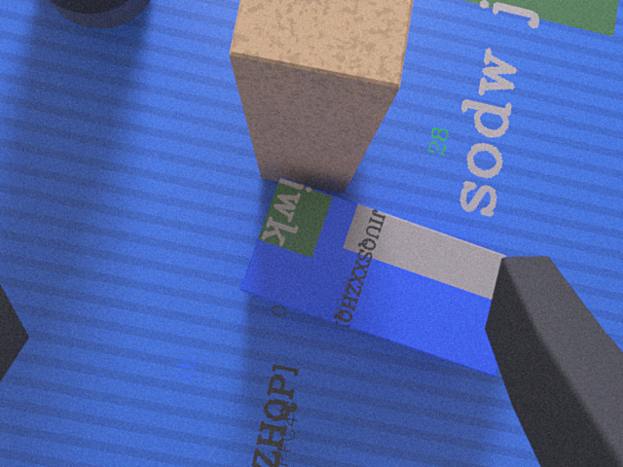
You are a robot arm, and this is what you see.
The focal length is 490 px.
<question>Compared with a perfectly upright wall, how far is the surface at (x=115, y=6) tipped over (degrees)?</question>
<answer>approx. 1°</answer>
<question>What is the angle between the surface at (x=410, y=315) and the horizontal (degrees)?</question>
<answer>approx. 0°</answer>
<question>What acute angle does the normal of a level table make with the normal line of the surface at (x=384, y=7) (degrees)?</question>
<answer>approx. 0°</answer>
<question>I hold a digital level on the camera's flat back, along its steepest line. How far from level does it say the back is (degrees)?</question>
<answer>approx. 7°</answer>
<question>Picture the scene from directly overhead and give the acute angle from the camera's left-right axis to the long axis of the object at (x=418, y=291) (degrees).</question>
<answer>approx. 19°</answer>
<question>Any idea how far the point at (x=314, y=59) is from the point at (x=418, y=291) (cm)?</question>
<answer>approx. 13 cm</answer>
